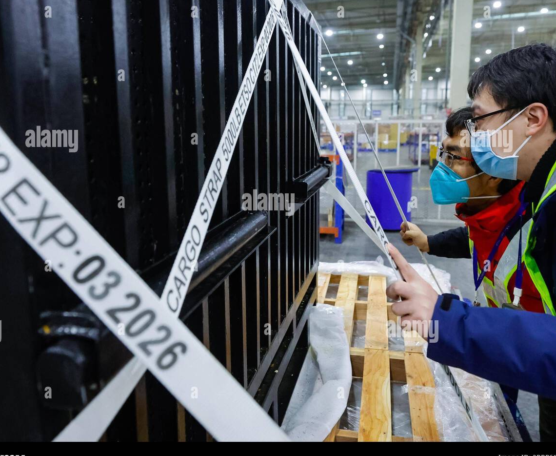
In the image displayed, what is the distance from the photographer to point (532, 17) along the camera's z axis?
1996cm

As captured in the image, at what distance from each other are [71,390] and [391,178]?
765 cm

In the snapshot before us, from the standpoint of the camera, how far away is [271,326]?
2.36 metres

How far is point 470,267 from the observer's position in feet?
19.7

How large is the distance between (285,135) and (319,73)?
1421 mm

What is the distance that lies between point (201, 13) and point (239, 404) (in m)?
1.27

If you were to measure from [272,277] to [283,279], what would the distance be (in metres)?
0.25

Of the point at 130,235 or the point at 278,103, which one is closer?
the point at 130,235

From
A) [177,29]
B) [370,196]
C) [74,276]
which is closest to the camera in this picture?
[74,276]

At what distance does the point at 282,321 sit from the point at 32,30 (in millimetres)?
2128

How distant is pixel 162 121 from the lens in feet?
3.89

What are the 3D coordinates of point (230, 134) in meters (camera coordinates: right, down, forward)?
(-0.15, -0.30, 1.43)

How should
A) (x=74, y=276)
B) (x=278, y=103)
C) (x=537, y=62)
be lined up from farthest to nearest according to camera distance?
(x=278, y=103)
(x=537, y=62)
(x=74, y=276)

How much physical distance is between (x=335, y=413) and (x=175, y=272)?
1.86 meters

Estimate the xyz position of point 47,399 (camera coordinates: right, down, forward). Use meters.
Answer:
(-0.41, 0.30, 0.78)

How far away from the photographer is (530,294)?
7.27 ft

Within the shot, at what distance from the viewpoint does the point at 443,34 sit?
822 inches

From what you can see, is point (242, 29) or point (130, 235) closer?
point (130, 235)

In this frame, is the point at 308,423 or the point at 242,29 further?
the point at 308,423

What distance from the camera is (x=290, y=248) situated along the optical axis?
285 cm

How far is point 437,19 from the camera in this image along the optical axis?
16550 millimetres

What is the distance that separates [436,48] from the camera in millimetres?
24807

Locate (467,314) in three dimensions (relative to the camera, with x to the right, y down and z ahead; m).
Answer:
(0.62, 0.28, 1.47)
